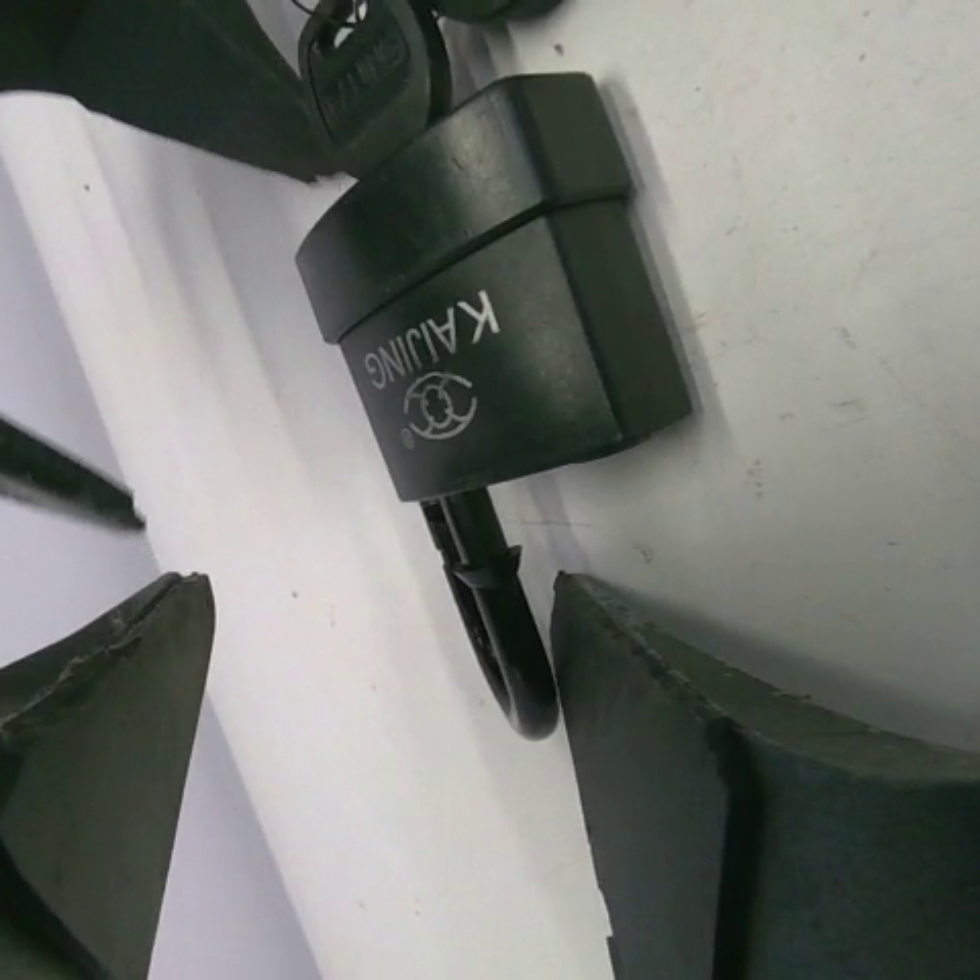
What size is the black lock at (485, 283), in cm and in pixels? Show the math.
Physical span ≈ 4.7 cm
Opposite edges: (433, 126), (546, 467)
Apparent span = √((546 - 433)² + (467 - 126)²) = 359 px
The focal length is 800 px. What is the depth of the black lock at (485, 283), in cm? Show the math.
Distance = focal length · physical span / apparent span = 800 · 4.7 / 359 = 10.5 cm
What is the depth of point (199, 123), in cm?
17.2
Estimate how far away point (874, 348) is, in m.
0.09
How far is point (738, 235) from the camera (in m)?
0.10
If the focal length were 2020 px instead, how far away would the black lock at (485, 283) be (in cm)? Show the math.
Distance = focal length · physical span / apparent span = 2020 · 4.7 / 359 = 26.4 cm
